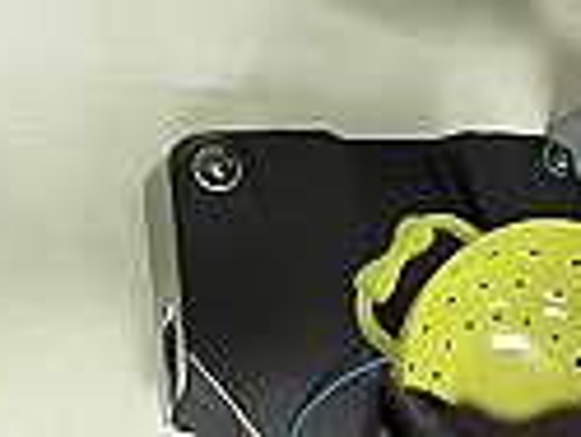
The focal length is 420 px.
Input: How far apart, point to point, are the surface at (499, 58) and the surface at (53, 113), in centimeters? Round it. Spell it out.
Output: One hundred eight centimetres
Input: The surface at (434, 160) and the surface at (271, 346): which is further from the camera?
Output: The surface at (434, 160)
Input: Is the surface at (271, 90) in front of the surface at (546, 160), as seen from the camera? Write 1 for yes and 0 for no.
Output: 0
